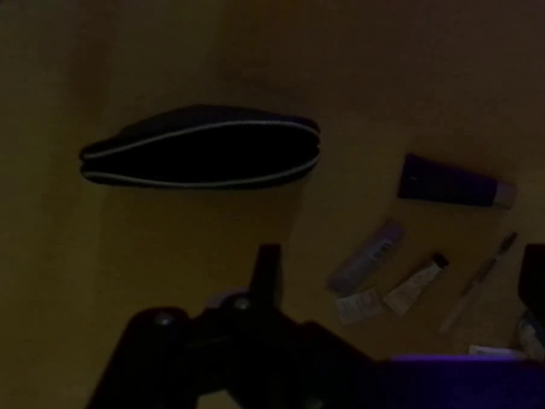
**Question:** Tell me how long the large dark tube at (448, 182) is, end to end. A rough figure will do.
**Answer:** 0.12m

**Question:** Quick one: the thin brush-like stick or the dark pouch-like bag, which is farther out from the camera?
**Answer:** the thin brush-like stick

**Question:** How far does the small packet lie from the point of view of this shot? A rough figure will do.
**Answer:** 0.50m

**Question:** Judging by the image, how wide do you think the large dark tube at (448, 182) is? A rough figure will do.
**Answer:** 0.04m

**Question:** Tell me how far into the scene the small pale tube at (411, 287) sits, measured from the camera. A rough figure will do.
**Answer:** 0.49m

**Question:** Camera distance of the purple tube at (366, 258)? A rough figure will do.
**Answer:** 0.48m

